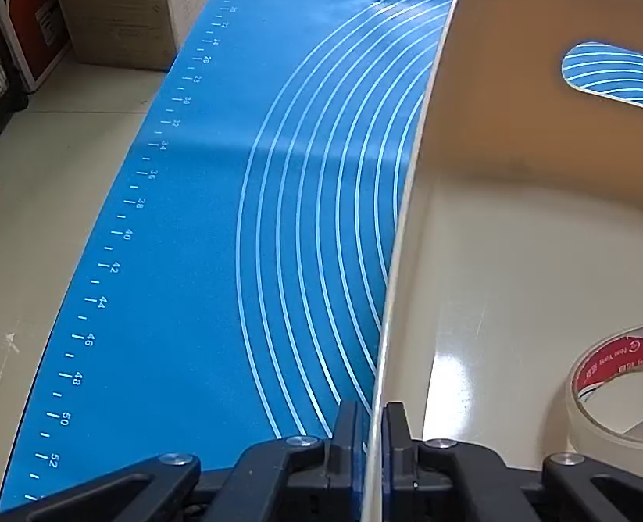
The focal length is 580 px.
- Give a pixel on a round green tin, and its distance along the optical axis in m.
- not found
- How far from the camera would you say point (555, 85) is?
- about 0.261 m
- Locate the blue mat and estimate the distance from the camera (m).
- (248, 202), 0.298 m
